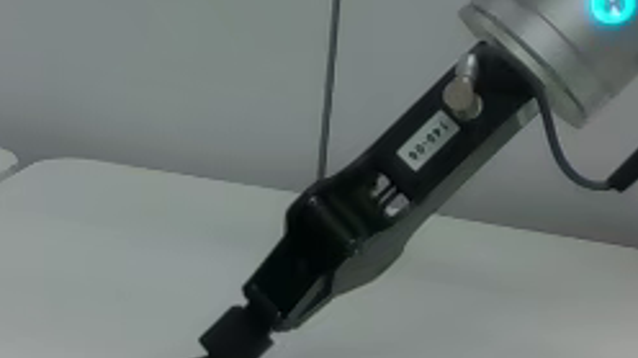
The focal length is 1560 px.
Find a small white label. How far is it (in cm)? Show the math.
Pixel: (438, 132)
Opposite edges: (405, 163), (448, 119)
Size in the image = √((448 - 405)² + (163 - 119)²) = 62 px
True size ≈ 2.1 cm
Distance from the camera = focal length · true size / size in the image = 1560 · 2.1 / 62 = 52.8 cm
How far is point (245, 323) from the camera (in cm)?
56.7
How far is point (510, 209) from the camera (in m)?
0.833
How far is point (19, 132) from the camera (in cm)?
91.5
